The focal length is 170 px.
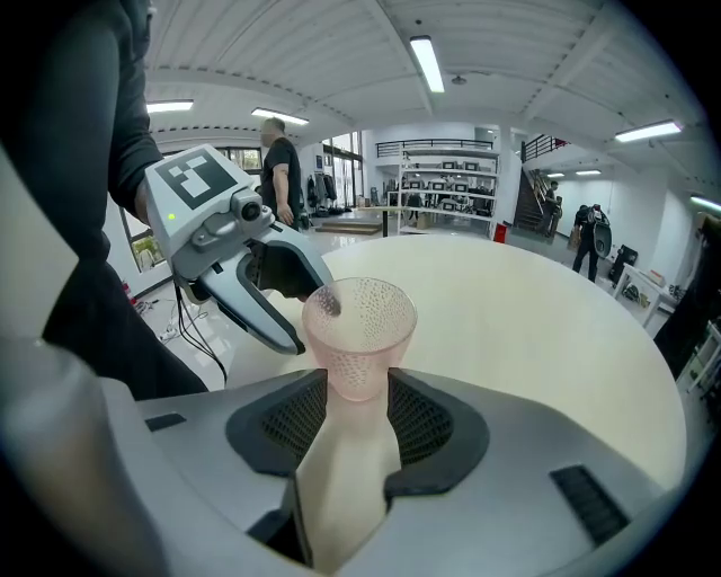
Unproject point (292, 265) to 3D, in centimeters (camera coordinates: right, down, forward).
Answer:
(-7.0, -1.9, 17.5)

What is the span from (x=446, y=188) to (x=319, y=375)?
12.857 ft

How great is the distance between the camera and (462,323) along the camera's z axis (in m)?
0.241

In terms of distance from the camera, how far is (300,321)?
26.5cm

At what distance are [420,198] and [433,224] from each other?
31.25 inches

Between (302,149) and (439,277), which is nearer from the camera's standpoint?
(439,277)

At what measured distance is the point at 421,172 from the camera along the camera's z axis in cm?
305.2

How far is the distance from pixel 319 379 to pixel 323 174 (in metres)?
6.400

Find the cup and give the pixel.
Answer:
[361,333]

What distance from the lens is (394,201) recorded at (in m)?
4.705

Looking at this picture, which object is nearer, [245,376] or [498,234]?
[245,376]

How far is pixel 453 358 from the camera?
189 millimetres

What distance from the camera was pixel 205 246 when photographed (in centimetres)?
10.6

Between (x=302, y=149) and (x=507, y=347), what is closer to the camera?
(x=507, y=347)

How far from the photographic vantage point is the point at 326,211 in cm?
549.3

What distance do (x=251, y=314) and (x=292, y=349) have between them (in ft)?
0.138

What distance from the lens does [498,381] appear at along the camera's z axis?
0.493ft

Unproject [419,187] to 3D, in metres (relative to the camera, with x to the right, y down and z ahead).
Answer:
(1.329, -2.039, 3.218)
